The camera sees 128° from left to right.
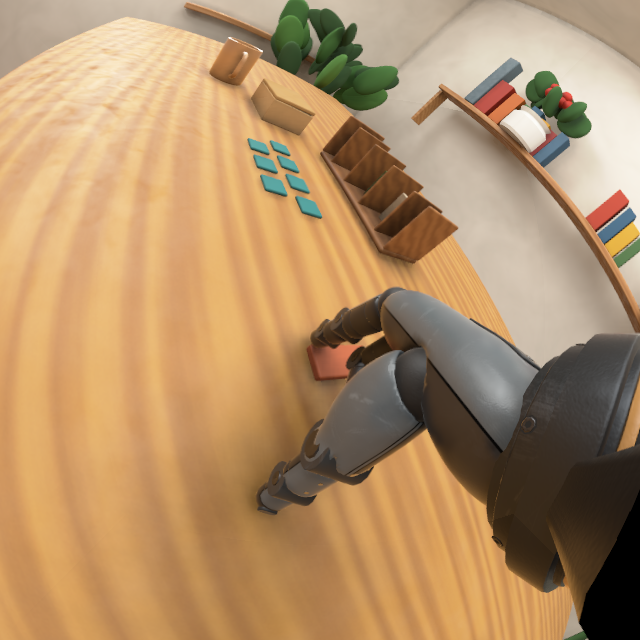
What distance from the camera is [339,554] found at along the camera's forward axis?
14.2 centimetres

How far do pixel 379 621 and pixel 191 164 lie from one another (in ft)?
1.44

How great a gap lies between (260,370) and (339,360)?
67 mm

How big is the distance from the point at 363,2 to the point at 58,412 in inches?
111.68

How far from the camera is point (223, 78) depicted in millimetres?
446

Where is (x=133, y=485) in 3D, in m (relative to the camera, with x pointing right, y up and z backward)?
(-0.091, -0.081, -0.103)

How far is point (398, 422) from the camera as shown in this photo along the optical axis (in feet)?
0.27

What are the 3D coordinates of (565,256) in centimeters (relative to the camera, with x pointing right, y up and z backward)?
(139.1, 36.0, -117.6)

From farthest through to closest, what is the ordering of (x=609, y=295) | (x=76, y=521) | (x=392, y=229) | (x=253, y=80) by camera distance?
(x=609, y=295) > (x=253, y=80) > (x=392, y=229) > (x=76, y=521)

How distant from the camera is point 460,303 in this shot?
1.719 feet

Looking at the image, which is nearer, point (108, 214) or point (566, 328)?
point (108, 214)

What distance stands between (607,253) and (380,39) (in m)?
2.39

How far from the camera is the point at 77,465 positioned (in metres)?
0.09

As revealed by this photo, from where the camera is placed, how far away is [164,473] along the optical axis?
0.381 ft

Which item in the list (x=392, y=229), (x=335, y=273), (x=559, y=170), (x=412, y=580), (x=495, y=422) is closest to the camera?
(x=495, y=422)

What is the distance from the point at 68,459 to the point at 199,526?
0.243 feet

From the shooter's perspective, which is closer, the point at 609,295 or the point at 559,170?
the point at 609,295

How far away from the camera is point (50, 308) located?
11.3 cm

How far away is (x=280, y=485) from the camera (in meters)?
0.11

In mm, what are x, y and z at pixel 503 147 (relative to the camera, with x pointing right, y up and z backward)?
(1213, 1140, -1379)

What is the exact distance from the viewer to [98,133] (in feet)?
0.62

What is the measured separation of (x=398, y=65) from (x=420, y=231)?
2782 mm
